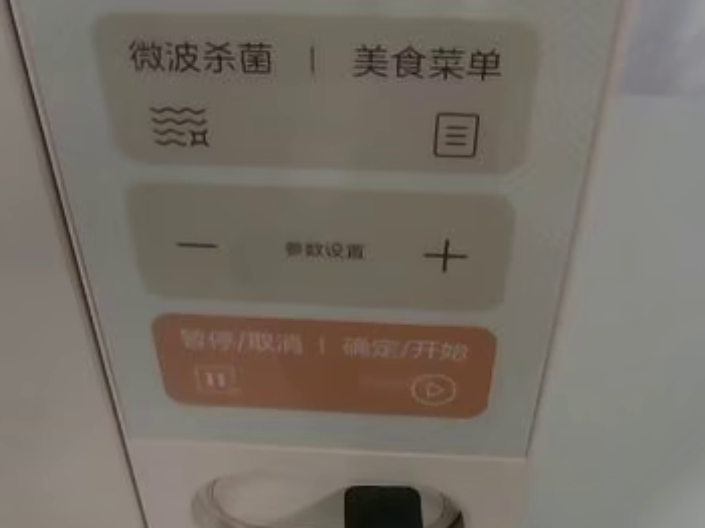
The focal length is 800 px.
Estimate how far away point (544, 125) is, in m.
0.11
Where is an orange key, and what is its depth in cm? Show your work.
Position in the image: (325, 367)
Opposite edges: (158, 359), (492, 374)
Size in pixels = √((492 - 158)² + (374 - 359)²) = 334 px
Real size ≈ 5.9 cm
Depth = focal length · real size / size in pixels = 800 · 5.9 / 334 = 14.1 cm
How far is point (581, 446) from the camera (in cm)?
23.4
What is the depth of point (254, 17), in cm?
10.1
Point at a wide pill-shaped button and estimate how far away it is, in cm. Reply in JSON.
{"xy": [252, 506], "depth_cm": 16.7}
